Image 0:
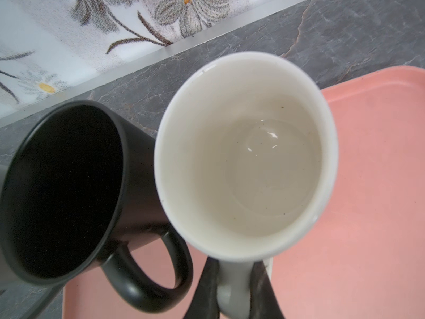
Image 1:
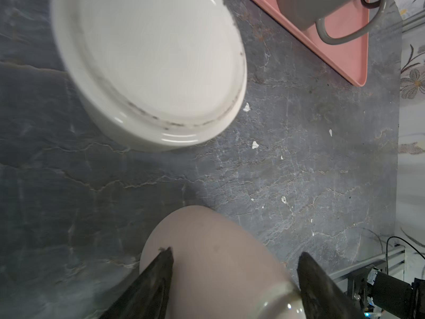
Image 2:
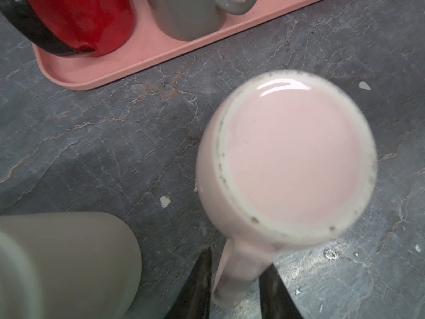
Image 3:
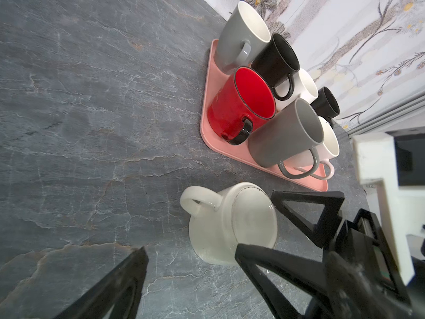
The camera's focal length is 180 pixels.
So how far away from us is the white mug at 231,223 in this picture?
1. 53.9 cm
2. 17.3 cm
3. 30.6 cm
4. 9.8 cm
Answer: 2. 17.3 cm
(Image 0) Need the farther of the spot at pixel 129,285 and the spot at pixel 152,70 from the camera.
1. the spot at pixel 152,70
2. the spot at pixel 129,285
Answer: 1. the spot at pixel 152,70
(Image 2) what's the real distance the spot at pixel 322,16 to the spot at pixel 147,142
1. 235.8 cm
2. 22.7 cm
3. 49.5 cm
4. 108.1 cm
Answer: 2. 22.7 cm
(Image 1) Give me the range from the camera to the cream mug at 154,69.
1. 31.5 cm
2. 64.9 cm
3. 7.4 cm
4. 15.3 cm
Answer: 3. 7.4 cm
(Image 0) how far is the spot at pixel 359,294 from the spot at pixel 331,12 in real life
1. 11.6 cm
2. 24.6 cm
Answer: 2. 24.6 cm
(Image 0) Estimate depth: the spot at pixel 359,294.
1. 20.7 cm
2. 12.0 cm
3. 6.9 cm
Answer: 2. 12.0 cm
